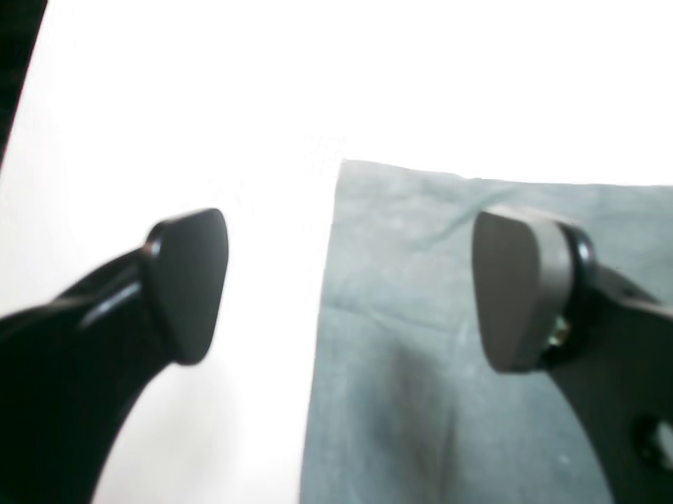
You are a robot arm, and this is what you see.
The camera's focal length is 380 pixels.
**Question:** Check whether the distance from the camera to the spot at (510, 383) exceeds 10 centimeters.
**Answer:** yes

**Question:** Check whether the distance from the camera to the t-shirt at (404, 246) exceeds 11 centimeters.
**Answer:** yes

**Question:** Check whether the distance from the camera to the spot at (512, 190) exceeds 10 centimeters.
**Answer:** yes

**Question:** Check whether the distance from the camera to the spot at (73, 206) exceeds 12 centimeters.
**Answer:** yes

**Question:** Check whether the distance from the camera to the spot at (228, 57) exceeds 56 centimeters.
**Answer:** no

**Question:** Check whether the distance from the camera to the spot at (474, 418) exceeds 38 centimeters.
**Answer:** no

